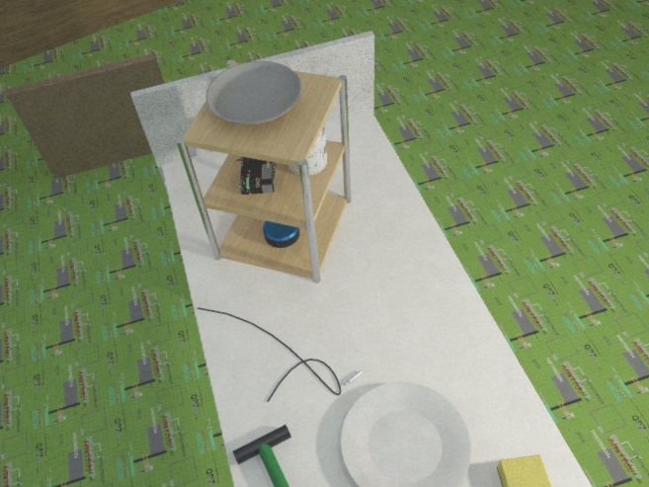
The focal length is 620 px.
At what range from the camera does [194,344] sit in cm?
216.7

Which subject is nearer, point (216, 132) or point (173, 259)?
point (216, 132)

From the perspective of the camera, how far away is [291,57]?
153.9cm

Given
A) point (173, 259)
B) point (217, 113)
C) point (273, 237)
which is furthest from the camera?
point (173, 259)

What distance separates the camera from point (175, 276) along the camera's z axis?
2353mm

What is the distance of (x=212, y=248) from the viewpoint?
1418mm

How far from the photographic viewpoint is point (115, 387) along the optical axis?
208.0 centimetres

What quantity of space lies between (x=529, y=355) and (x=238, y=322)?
3.755 feet

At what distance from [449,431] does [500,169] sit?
64.91 inches

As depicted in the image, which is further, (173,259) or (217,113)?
(173,259)

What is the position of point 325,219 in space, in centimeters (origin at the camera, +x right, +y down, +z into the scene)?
(0.2, -5.7, 149.2)

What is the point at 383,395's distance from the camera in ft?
3.963

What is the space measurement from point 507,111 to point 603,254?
0.833 m

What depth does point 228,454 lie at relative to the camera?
1.167 meters

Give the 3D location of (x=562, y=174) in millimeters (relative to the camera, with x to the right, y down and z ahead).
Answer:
(962, -280, 2557)

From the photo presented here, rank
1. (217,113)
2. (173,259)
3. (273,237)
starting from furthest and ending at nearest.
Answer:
(173,259)
(273,237)
(217,113)

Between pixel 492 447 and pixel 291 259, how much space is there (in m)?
0.578

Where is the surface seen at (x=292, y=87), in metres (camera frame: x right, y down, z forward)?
(-0.062, -0.304, 1.211)

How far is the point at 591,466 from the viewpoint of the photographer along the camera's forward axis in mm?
1845

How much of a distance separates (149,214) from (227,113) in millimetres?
1470

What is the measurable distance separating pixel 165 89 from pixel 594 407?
1.570m

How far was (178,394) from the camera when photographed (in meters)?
2.052
